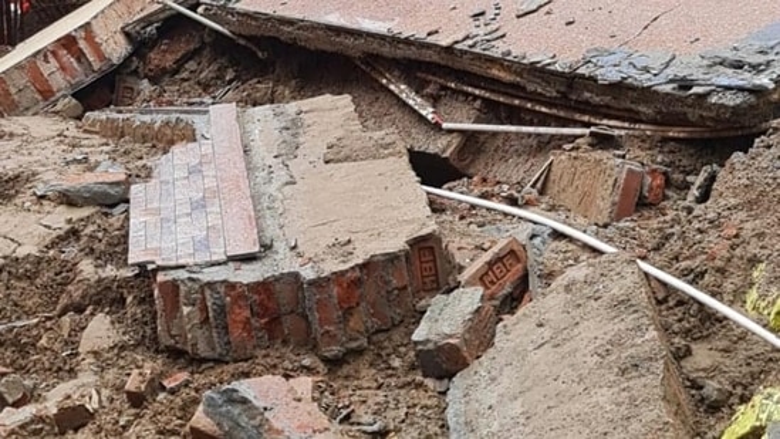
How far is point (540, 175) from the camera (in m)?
4.062
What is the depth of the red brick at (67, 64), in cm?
593.8
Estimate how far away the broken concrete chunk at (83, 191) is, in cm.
402.0
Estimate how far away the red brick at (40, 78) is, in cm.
581.6
